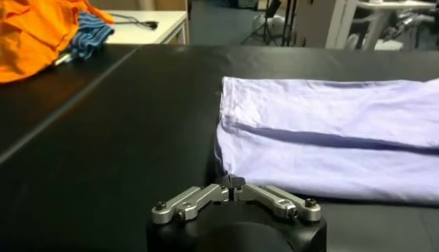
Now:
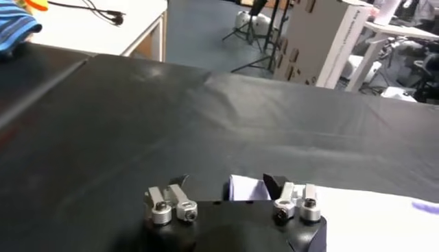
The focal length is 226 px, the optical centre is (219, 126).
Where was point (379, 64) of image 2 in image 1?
[399, 44]
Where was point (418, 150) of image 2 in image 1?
[352, 70]
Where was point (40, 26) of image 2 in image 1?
[113, 30]
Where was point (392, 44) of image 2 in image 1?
[404, 21]
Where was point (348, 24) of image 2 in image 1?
[341, 6]
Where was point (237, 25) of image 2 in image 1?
[254, 29]
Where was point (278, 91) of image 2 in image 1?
[261, 51]
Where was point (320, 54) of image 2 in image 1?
[322, 37]
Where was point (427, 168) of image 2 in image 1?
[353, 77]
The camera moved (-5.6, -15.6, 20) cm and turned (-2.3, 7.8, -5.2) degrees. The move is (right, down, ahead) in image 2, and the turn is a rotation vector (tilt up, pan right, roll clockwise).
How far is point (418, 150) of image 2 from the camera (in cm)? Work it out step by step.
Match in image 1: (352, 70)
Lens distortion: small
Corrected for the turn = (352, 70) rotated by (2.3, -7.8, 5.2) degrees = (319, 75)
Disparity in x = 319 - 418 = -99 px
Pixels from centre = 319 - 219 = 100 px
Depth = (focal length * move right - pixels from centre * move ahead) / disparity = (226 * (-5.6) - 100 * 20) / (-99) = (-1265.6 - 2000) / (-99) = -3265.6 / (-99) = 33.0 cm
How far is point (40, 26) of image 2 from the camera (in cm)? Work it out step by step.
Match in image 1: (113, 30)
Lens distortion: small
Corrected for the turn = (113, 30) rotated by (2.3, -7.8, 5.2) degrees = (81, 0)
Disparity in x = 81 - 40 = 41 px
Pixels from centre = 81 - 219 = -138 px
Depth = (focal length * move right - pixels from centre * move ahead) / disparity = (226 * (-5.6) - (-138) * 20) / 41 = (-1265.6 - (-2760)) / 41 = 1494.4 / 41 = 36.4 cm
